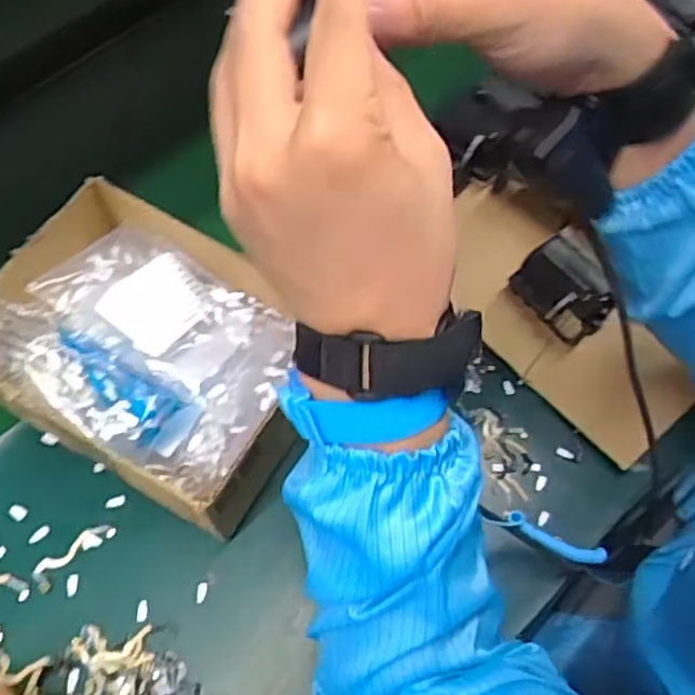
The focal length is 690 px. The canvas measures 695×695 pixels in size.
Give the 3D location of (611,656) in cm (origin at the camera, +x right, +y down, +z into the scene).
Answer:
(20.7, 24.2, 54.2)

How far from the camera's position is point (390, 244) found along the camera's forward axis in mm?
239

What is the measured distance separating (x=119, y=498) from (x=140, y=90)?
1.451ft

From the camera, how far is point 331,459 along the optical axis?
0.28 m

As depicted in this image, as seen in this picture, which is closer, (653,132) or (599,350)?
(653,132)

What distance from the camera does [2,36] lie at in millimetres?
752

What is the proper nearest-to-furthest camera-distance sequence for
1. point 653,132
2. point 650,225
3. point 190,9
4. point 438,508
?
point 438,508 → point 653,132 → point 650,225 → point 190,9

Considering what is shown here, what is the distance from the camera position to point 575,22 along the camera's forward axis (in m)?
0.29

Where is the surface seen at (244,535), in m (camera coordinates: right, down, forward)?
(-0.069, 0.126, 0.462)

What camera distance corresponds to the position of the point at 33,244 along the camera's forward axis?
441 millimetres

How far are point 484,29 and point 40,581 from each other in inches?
16.33

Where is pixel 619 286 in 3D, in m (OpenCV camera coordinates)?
(0.162, -0.036, 0.412)

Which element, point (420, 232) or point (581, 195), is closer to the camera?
point (420, 232)

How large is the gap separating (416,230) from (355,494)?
0.359 feet

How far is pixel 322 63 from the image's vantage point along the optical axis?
8.74 inches

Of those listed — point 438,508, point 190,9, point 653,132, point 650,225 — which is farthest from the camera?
point 190,9

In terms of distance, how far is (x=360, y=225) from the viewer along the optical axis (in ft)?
0.75

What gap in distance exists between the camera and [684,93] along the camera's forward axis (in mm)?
318

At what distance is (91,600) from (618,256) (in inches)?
15.32

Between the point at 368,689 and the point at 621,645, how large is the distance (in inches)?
12.48

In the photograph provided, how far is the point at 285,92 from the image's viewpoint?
0.24 m

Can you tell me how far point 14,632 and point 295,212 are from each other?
36.1cm

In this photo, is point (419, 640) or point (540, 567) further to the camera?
point (540, 567)
